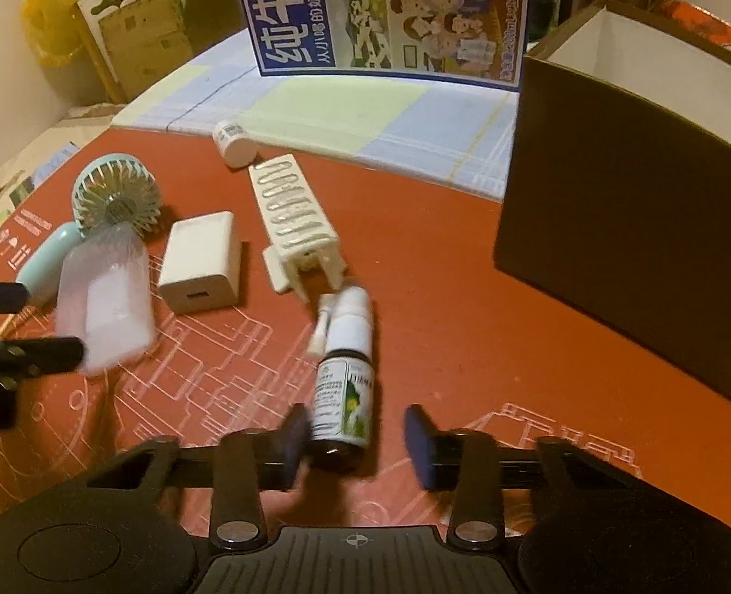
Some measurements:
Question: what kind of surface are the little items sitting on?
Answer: a red surface with white line drawings

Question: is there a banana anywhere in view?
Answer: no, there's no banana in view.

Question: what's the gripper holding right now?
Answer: it doesn't look like it's holding anything; its jaws are open.

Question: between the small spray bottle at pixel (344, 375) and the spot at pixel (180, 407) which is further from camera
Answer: the spot at pixel (180, 407)

